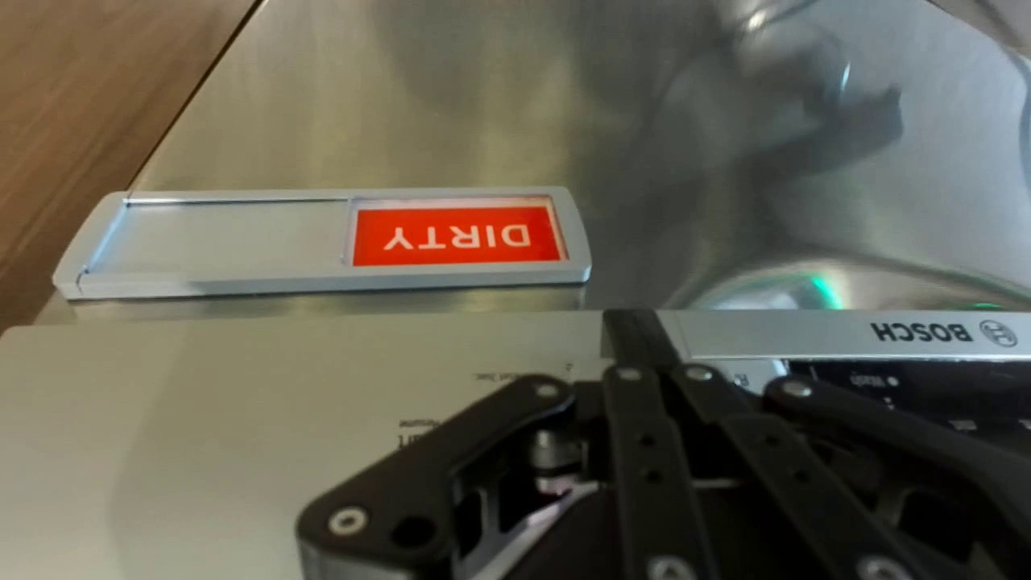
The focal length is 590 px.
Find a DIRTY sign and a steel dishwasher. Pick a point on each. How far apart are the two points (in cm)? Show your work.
DIRTY sign: pixel (218, 241), depth ≈ 20.9 cm
Steel dishwasher: pixel (483, 97), depth ≈ 32.5 cm
Gap across the image ≈ 12.4 cm
Depth gap = 32.5 − 20.9 = 11.6 cm
Straight-line distance = √(gap across the image² + depth gap²) = √(12.4² + 11.6²) = 17.0 cm
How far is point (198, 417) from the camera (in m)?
0.160
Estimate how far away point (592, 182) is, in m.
0.271
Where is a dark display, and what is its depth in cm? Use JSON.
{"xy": [935, 394], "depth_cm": 18.2}
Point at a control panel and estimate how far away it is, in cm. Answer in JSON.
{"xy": [200, 403], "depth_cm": 16.4}
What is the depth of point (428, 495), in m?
0.091
